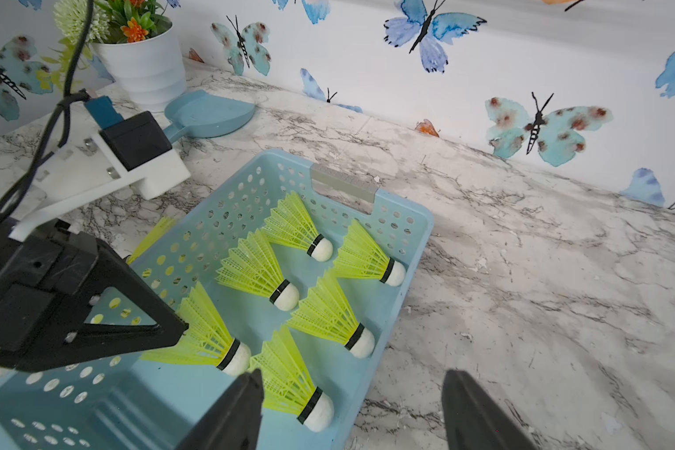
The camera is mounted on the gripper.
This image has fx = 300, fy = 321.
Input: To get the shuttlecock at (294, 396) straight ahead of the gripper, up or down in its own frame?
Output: down
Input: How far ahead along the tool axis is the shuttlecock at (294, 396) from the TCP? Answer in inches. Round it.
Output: about 4 in
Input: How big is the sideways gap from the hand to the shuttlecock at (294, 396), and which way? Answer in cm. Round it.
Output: left: 4 cm
